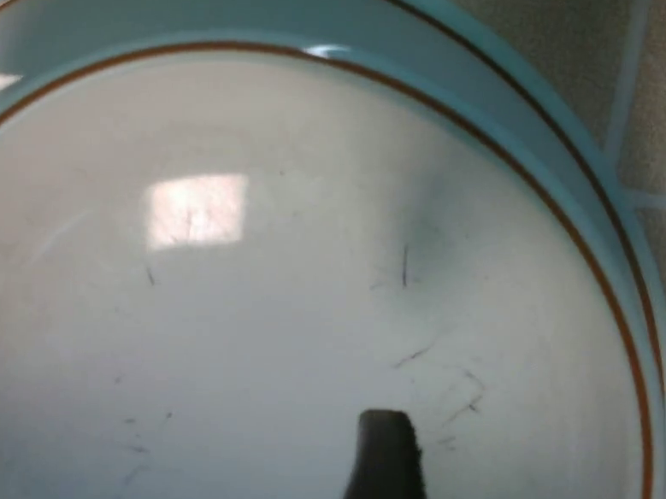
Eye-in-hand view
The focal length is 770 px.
I want to know how far the spot at pixel x=330, y=260 is from the camera.
[a] 9.5 in [b] 15.0 in [c] 3.9 in [d] 6.1 in
Answer: [d] 6.1 in
how about the spot at pixel x=55, y=156, is it farther than 10 in from the camera
[a] Yes [b] No
Answer: [b] No
For this image, determine the depth of the spot at pixel x=434, y=258.
[a] 1.3 in [b] 5.9 in [c] 12.8 in [d] 2.7 in
Answer: [b] 5.9 in
does the spot at pixel x=596, y=370 exceed 10 in in distance from the camera
[a] Yes [b] No
Answer: [b] No
